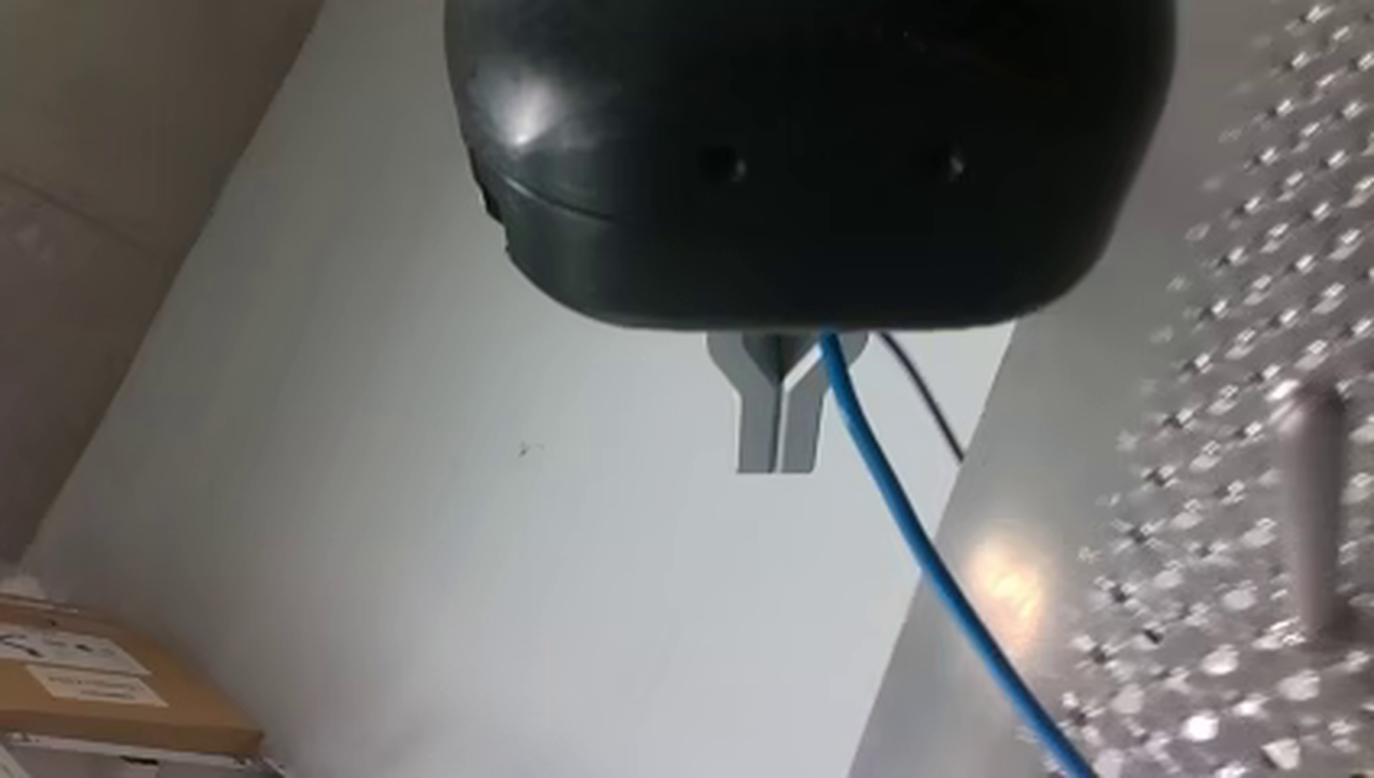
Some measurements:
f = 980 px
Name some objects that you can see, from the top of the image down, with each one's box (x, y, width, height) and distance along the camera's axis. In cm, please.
1. textured metal sheet: [1060, 0, 314, 778]; 28.8 cm
2. gray metal rod: [1274, 383, 74, 256]; 29.6 cm
3. brown cardboard box: [0, 596, 262, 159]; 127.1 cm

